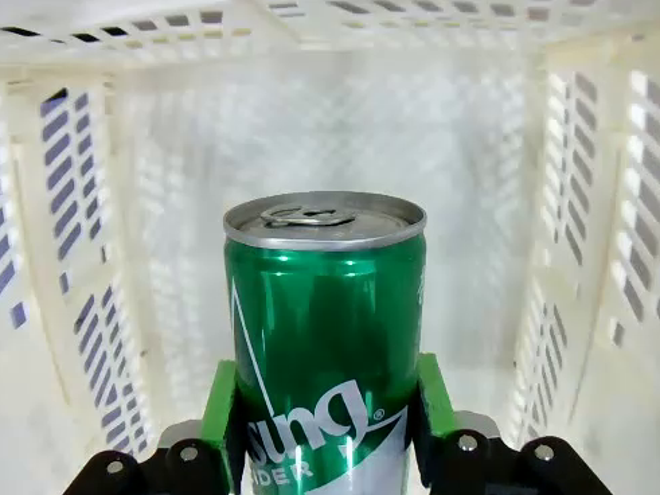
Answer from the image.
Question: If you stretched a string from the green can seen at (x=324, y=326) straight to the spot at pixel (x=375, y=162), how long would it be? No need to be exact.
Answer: Approximately 15 cm

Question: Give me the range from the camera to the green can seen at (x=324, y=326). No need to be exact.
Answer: Approximately 11 cm

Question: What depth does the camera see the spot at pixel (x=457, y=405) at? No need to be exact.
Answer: Approximately 29 cm

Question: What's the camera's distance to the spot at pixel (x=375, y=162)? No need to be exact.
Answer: Approximately 25 cm

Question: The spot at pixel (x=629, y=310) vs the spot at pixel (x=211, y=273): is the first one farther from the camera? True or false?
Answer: False

